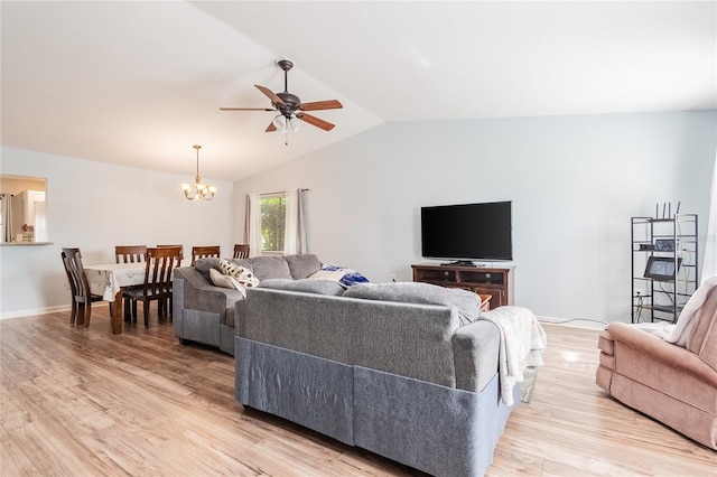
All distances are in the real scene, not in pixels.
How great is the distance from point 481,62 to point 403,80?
87 cm

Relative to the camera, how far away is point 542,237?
4.40 m

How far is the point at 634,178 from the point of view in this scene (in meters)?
3.93

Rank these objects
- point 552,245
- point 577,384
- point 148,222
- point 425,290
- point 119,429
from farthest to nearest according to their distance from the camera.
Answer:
point 148,222 → point 552,245 → point 577,384 → point 119,429 → point 425,290

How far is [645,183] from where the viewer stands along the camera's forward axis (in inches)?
153

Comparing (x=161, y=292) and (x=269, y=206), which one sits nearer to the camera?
(x=161, y=292)

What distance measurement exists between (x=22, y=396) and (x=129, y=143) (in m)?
3.65

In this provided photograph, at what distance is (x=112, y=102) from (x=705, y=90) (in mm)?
5985

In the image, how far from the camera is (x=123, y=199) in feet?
18.9

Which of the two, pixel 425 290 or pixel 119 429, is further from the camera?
pixel 119 429

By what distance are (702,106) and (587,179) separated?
1180 millimetres

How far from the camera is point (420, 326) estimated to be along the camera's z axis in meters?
1.52

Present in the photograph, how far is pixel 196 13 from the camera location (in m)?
2.83

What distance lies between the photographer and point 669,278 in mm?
3424

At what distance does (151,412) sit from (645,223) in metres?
5.02

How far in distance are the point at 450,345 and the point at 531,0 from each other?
2350 millimetres

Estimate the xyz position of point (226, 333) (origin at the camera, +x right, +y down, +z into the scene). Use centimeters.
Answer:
(-121, 87, 318)

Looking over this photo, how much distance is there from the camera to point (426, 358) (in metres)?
1.50

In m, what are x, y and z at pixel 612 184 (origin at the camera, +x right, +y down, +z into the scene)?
(2.96, -0.63, 4.03)

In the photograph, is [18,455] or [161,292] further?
[161,292]

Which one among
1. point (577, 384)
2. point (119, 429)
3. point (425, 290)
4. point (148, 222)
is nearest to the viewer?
point (425, 290)

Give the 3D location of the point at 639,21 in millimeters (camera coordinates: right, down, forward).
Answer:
(1936, -1495, 2383)

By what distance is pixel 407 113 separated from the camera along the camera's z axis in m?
4.88
